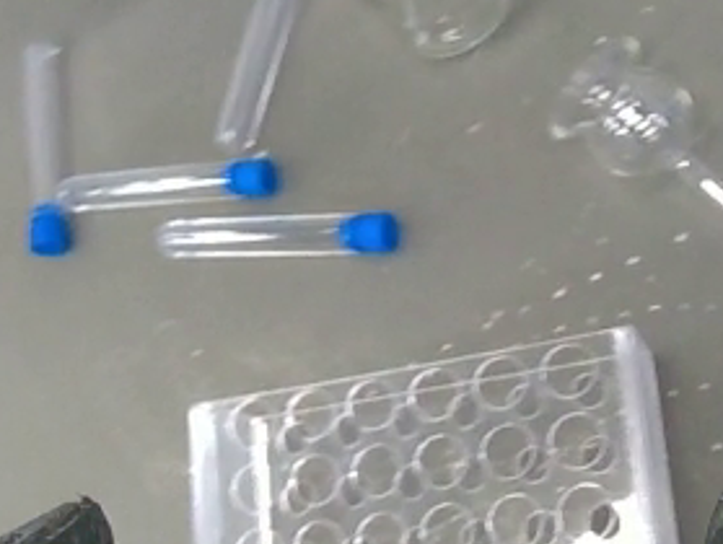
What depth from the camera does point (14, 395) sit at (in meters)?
0.380

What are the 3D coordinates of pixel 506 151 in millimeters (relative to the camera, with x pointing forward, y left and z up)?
(328, -47, 38)

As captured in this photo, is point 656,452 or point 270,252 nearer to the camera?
point 656,452

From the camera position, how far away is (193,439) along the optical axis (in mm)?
322

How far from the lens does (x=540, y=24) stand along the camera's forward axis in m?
0.336

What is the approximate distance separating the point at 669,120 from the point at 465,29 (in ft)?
0.239

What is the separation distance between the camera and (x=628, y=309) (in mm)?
294

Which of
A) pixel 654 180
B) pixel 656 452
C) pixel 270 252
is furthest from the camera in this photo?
pixel 270 252

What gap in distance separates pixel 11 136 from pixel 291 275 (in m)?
0.146

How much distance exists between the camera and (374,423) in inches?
11.40

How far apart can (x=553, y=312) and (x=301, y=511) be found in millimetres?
95

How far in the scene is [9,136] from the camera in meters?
0.419

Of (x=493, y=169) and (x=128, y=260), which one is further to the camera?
(x=128, y=260)

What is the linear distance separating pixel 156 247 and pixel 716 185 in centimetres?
19.4

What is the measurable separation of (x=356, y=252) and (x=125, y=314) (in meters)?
0.091

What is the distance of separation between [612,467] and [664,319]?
56mm

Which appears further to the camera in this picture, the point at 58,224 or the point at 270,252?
the point at 58,224

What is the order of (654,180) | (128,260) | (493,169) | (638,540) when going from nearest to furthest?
(638,540) < (654,180) < (493,169) < (128,260)

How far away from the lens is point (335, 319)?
334 millimetres

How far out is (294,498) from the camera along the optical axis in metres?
0.288

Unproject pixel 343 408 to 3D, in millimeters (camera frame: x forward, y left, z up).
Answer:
(295, 5, -40)

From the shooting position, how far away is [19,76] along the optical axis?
427 millimetres

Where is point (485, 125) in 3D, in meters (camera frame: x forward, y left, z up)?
(0.334, -0.040, 0.047)
